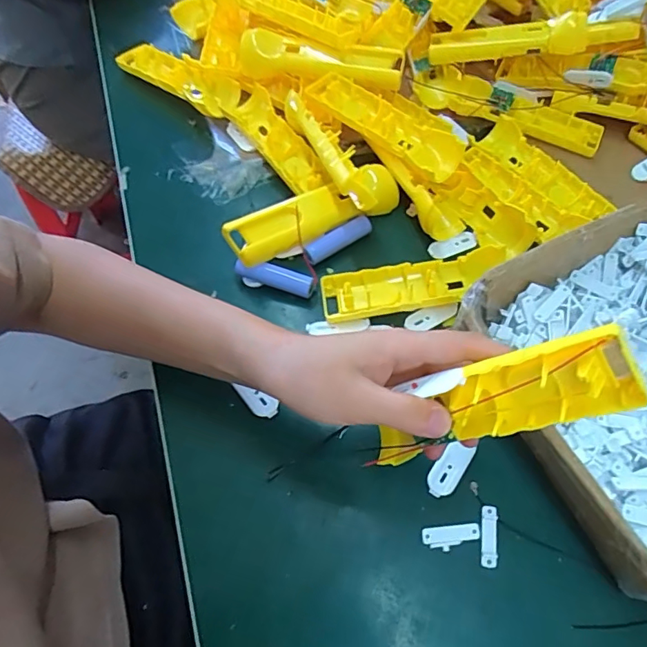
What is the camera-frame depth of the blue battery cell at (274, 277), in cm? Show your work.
Opposite edges: (234, 265), (313, 288)
Actual size parallel to the image plane ~ 6.9 cm
Size in the image = sqrt((313 - 234)**2 + (288 - 265)**2) = 82 px
Focal length ~ 490 px
Depth = focal length * actual size / size in the image = 490 * 6.9 / 82 = 41.2 cm
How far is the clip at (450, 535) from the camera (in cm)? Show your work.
Opposite edges: (422, 541), (480, 535)
Actual size parallel to the image plane ~ 3.9 cm
Size in the image = sqrt((480 - 422)**2 + (541 - 535)**2) = 58 px
Depth = focal length * actual size / size in the image = 490 * 3.9 / 58 = 32.9 cm
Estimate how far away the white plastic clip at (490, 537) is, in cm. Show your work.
Opposite edges: (489, 505), (489, 569)
Actual size parallel to the image plane ~ 4.2 cm
Size in the image = 569 - 505 = 64 px
Depth = focal length * actual size / size in the image = 490 * 4.2 / 64 = 32.2 cm
